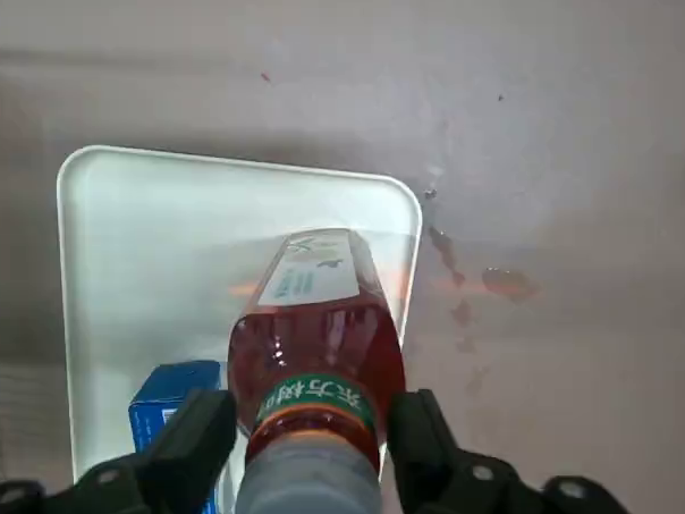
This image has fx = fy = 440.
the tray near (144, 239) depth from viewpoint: 33cm
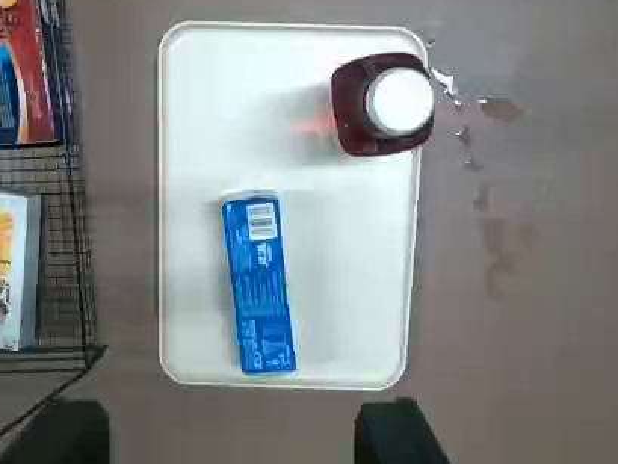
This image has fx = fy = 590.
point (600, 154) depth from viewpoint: 62cm
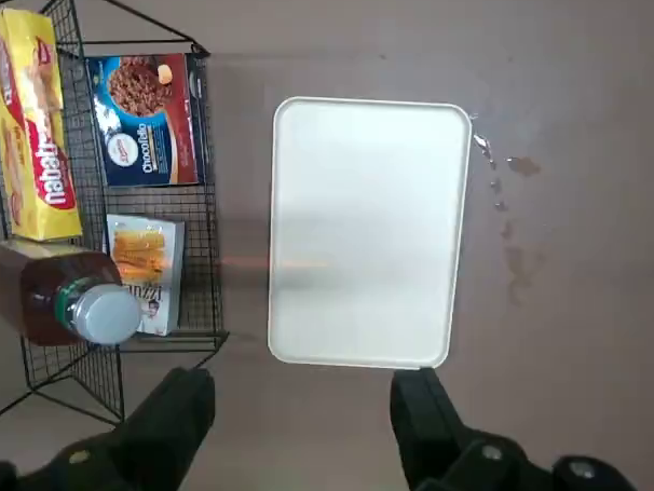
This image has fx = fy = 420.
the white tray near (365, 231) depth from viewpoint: 59cm
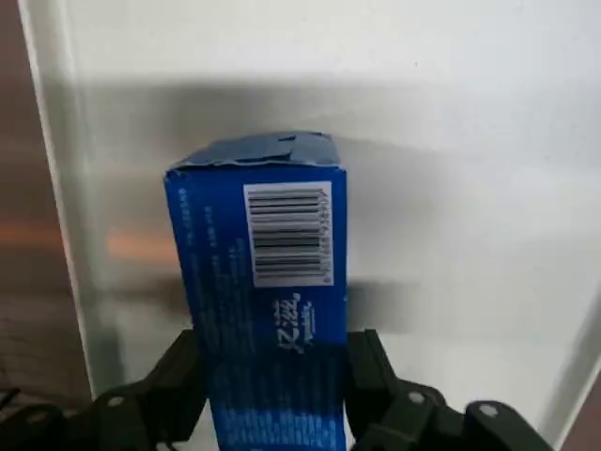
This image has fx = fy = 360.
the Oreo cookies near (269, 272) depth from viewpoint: 11cm
